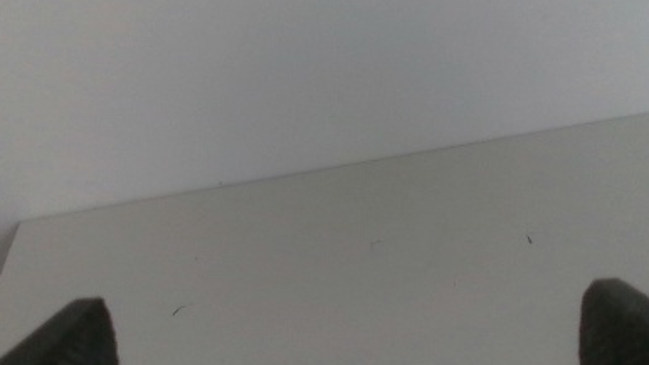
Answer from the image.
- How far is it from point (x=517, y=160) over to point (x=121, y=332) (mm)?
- 359 millimeters
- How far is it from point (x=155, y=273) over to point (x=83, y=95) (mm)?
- 160 millimeters
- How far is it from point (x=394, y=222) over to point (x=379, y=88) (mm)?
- 118 millimeters
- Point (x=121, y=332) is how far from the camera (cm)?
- 54.7 centimeters
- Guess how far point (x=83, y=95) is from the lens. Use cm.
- 62.7 centimeters
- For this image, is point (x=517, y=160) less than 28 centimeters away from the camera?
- no
